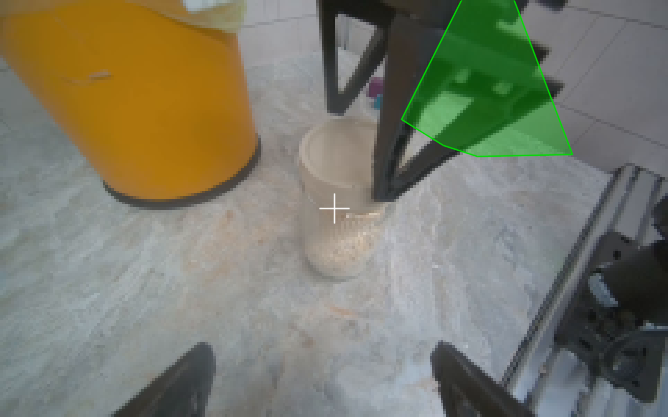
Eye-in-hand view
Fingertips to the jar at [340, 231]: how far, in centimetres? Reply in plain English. 10 centimetres from the fingertips.
